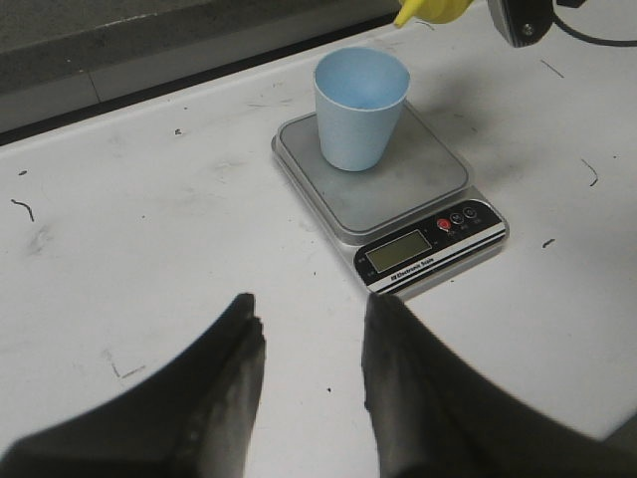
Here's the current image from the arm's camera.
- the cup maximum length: 10.0 cm
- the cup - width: 6.7 cm
